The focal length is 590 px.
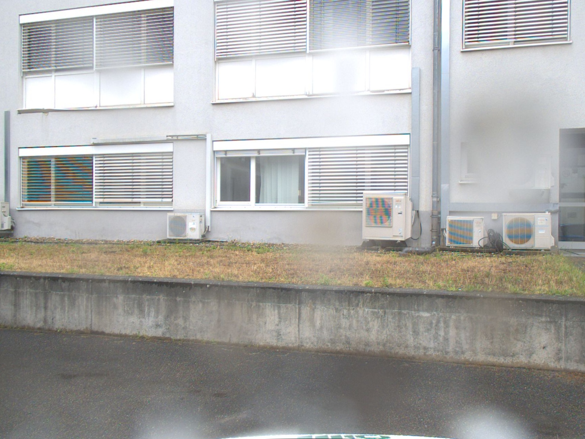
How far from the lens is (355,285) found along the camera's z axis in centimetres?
659

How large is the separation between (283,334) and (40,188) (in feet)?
39.8

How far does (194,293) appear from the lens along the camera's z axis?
6.86 metres

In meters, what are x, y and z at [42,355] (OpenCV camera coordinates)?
(-2.71, 1.41, 6.52)

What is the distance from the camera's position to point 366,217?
1129 cm

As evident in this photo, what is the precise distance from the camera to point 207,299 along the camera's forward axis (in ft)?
22.4

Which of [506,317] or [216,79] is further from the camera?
[216,79]

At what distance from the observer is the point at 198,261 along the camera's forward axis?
380 inches

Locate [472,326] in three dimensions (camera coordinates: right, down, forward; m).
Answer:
(1.80, 1.02, 5.83)

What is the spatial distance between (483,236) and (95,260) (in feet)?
21.9

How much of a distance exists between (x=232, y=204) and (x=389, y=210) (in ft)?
11.8

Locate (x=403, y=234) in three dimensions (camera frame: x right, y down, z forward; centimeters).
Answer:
(209, 26, 1104)

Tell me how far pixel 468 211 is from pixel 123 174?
25.4 ft

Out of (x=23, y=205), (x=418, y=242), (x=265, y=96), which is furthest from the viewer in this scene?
(x=23, y=205)

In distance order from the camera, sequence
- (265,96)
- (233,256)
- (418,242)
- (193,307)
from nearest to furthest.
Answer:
(193,307) < (233,256) < (418,242) < (265,96)

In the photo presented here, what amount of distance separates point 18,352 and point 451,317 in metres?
5.10

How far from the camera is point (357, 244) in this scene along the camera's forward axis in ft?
38.7

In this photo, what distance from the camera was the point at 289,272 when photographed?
25.0ft

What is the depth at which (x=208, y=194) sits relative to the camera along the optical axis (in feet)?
42.1

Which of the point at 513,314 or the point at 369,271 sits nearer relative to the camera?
the point at 513,314

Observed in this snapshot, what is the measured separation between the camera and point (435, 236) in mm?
11119

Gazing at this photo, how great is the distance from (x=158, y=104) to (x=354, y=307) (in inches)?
346

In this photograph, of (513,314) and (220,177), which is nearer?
(513,314)
